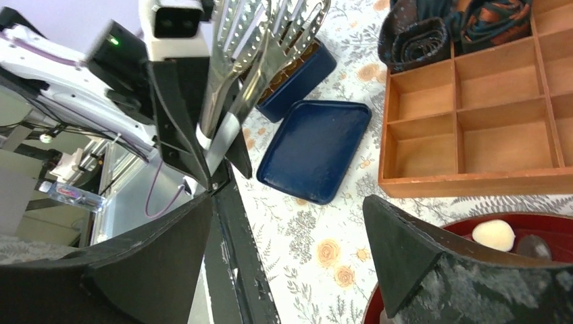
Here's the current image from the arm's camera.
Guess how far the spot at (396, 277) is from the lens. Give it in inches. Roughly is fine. around 4 in
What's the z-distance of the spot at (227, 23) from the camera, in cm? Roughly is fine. around 18 cm
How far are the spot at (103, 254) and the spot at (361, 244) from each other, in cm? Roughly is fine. around 36 cm
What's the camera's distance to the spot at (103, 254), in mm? around 72 mm
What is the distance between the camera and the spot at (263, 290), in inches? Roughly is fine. around 18 in
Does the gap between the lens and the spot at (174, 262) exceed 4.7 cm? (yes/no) yes
